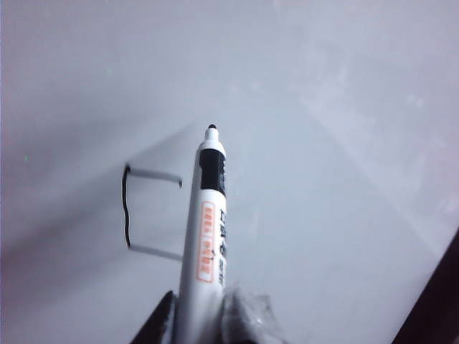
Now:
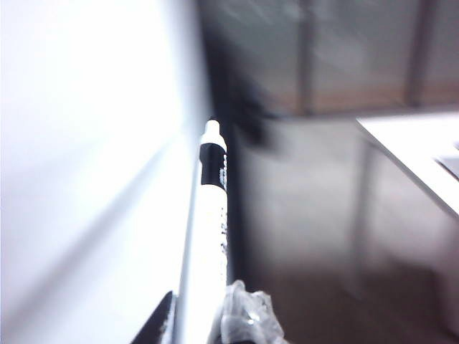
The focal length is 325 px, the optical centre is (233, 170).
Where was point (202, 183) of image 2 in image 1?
moved
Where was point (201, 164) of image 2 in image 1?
moved
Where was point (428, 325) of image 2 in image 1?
out of view
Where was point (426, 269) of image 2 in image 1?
out of view
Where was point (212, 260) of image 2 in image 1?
moved
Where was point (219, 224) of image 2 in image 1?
moved
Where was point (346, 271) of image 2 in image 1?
out of view
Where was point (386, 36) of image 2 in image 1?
out of view
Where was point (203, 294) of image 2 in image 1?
moved
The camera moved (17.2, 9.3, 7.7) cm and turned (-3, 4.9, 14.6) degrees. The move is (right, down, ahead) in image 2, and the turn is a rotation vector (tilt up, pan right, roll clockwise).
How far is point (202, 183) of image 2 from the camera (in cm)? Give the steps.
Match in image 1: it moved, so can't triangulate
Estimated depth ≈ 12.2 cm
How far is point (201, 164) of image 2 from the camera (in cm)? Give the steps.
Match in image 1: it moved, so can't triangulate
Estimated depth ≈ 13.0 cm
